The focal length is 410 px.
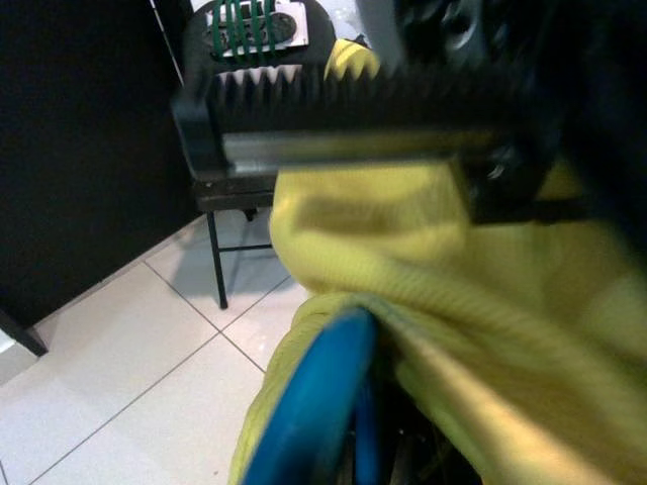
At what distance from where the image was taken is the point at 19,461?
87.2 cm

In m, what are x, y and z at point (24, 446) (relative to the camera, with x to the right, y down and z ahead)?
(-0.652, 0.448, 0.893)

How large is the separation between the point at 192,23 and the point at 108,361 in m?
0.86

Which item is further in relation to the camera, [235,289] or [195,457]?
[235,289]

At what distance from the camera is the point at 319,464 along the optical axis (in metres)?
0.06

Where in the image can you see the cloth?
[460,302]

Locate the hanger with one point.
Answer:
(310, 406)

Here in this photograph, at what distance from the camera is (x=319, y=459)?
0.185 ft

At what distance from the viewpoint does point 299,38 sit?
0.98 m

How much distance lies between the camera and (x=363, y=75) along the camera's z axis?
80mm

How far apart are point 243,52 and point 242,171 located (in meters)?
1.04

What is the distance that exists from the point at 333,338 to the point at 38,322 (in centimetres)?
125.8

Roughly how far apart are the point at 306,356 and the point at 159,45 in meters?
1.16

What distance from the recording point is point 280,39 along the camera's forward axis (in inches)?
38.44

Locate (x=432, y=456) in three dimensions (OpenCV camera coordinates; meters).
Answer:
(0.021, 0.043, 0.080)

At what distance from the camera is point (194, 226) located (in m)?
1.32

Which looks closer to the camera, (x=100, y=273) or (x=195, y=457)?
(x=195, y=457)

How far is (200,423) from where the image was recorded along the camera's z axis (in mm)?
880

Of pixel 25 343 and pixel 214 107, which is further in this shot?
pixel 25 343
